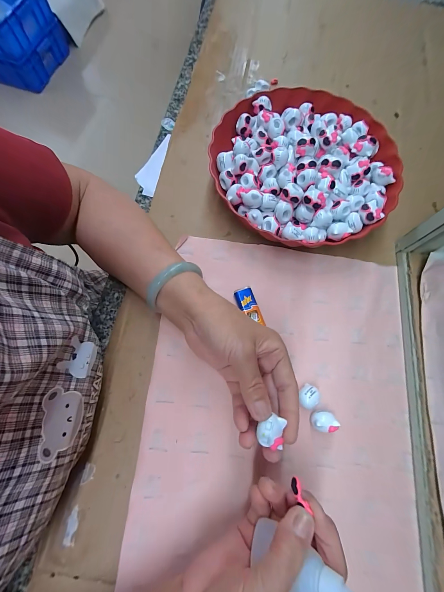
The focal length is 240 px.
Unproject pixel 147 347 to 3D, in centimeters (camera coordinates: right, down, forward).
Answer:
(-8.7, 6.0, 27.6)

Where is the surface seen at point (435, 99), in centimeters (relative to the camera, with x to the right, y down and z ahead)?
(40.1, -36.9, 44.4)

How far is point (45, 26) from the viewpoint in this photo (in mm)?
1392

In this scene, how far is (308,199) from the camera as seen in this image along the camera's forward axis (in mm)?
282

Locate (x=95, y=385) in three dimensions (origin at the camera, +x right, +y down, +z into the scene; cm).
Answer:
(-12.5, 8.9, 23.4)

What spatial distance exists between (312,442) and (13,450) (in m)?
0.263

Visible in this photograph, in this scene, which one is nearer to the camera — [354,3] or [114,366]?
[114,366]

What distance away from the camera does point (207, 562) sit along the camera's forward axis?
17.9 centimetres

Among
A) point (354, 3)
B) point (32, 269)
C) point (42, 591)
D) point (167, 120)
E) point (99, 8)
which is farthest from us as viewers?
point (99, 8)

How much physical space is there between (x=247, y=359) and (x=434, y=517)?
0.247 meters

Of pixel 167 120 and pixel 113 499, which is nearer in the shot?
pixel 113 499

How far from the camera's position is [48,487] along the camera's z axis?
0.589 feet

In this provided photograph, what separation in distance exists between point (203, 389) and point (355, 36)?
0.677 m

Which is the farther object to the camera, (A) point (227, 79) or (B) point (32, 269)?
(A) point (227, 79)

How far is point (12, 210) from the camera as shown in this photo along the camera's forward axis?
0.197 m

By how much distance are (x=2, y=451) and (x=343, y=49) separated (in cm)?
74.1

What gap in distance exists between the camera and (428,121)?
45.7cm

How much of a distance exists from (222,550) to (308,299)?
0.248 meters

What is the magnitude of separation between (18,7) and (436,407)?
92.25 inches

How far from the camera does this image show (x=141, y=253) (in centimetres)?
24.2

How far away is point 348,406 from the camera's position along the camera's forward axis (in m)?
0.267

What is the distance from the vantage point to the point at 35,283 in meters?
0.180

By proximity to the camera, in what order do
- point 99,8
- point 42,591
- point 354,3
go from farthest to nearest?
1. point 99,8
2. point 354,3
3. point 42,591
